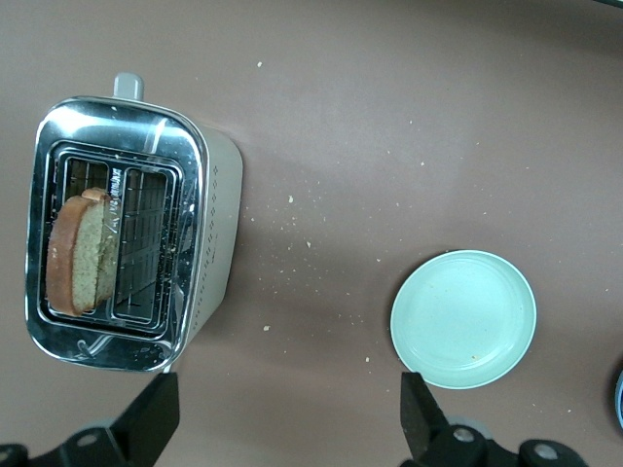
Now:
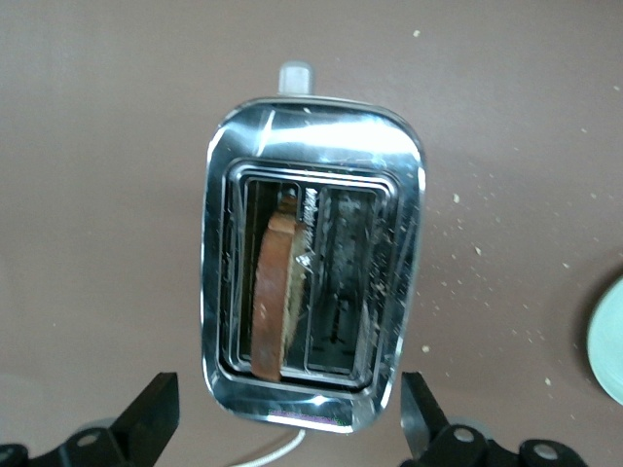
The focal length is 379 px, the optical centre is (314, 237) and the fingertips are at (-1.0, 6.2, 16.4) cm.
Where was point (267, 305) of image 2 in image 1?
[58, 248]
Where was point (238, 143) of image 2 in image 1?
[61, 128]
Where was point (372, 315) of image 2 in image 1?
[165, 272]
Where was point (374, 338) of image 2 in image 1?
[167, 290]
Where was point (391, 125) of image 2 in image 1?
[176, 124]
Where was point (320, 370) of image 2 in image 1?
[126, 318]
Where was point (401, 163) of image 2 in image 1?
[183, 154]
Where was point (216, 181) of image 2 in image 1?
[41, 157]
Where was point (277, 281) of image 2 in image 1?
[69, 231]
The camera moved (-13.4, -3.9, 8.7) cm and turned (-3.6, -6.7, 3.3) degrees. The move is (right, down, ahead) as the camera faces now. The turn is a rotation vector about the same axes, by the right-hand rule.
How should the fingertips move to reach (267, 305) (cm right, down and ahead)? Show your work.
Match in image 1: (58, 248)
Lens distortion: small
With the camera's turn undone = (58, 248) rotated by (3.6, 6.7, -3.3) degrees = (119, 237)
Shift in x = 119 - 267 = -148 px
Pixels from centre = 119 - 314 = -195 px
Depth = (focal length * move right - pixels from centre * move ahead) / shift = (379 * (-13.4) - (-195) * 8.7) / (-148) = (-5078.6 - (-1696.5)) / (-148) = -3382.1 / (-148) = 22.9 cm
Right of the camera = (x - centre x) * depth / focal length = (267 - 314) * 22.9 / 379 = -2.8 cm
Down from the camera = (y - centre y) * depth / focal length = (305 - 237) * 22.9 / 379 = 4.1 cm
From the fingertips = (right, down, depth) - fingertips = (-2.8, 4.1, 22.9) - (-1.0, 6.2, 16.4) = (-1.8, -2.1, 6.5) cm
Between the fingers? no
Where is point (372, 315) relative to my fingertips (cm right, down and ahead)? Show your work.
Match in image 1: (165, 272)
Lens distortion: small
With the camera's turn undone = (165, 272) rotated by (3.6, 6.7, -3.3) degrees = (216, 254)
Shift in x = 216 - 372 = -156 px
Pixels from centre = 216 - 314 = -98 px
Depth = (focal length * move right - pixels from centre * move ahead) / shift = (379 * (-13.4) - (-98) * 8.7) / (-156) = (-5078.6 - (-852.6)) / (-156) = -4226 / (-156) = 27.1 cm
Right of the camera = (x - centre x) * depth / focal length = (372 - 314) * 27.1 / 379 = 4.1 cm
Down from the camera = (y - centre y) * depth / focal length = (315 - 237) * 27.1 / 379 = 5.6 cm
From the fingertips = (right, down, depth) - fingertips = (4.1, 5.6, 27.1) - (-1.0, 6.2, 16.4) = (5.1, -0.6, 10.7) cm
Between the fingers? no
